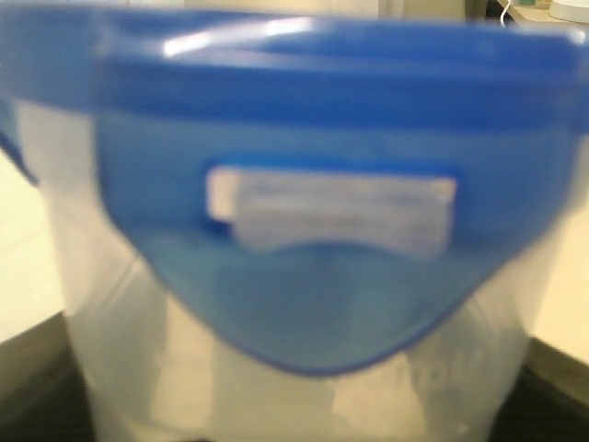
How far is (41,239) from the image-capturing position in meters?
0.319

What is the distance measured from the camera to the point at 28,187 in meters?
0.379

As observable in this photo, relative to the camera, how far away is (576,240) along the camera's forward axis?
0.306 metres

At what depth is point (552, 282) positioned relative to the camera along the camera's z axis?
271 millimetres

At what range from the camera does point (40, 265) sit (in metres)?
0.297

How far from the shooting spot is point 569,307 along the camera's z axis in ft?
0.840

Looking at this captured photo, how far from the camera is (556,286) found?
0.268 m

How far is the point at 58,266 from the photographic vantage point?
0.293m

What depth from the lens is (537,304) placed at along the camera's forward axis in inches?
10.10
